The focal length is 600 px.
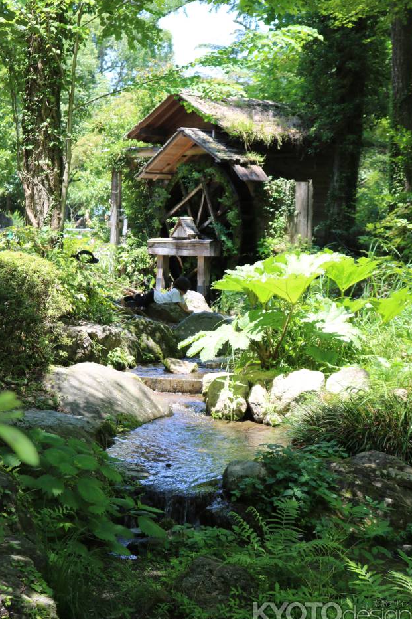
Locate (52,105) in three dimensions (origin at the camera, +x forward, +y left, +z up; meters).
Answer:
(8.68, 2.21, 2.94)

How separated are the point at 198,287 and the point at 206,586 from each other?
43.4ft

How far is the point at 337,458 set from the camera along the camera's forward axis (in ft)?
15.1

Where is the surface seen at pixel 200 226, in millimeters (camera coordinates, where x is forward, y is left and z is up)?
(17414, 153, 2381)

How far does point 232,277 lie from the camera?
271 inches

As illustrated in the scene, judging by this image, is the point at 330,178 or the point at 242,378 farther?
the point at 330,178

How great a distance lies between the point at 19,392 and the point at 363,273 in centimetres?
420

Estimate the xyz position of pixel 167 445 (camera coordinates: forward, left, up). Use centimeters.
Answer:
(568, 36, -128)

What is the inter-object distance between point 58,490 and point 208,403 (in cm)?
409

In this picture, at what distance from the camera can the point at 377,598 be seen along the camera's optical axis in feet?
8.92

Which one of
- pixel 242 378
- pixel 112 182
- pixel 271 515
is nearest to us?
pixel 271 515

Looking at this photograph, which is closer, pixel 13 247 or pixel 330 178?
pixel 13 247

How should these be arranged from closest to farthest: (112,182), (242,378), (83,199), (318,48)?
(242,378) → (318,48) → (112,182) → (83,199)

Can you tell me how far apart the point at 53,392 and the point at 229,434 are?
1.79 metres

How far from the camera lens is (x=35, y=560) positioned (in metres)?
2.29

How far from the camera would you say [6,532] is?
235 cm

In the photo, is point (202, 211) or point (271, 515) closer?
point (271, 515)

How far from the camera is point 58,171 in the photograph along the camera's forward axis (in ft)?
28.8

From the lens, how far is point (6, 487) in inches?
103

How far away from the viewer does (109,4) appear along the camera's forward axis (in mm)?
6494

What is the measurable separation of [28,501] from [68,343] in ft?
13.9

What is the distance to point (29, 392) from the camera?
18.2 feet

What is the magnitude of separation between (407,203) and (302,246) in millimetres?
2272
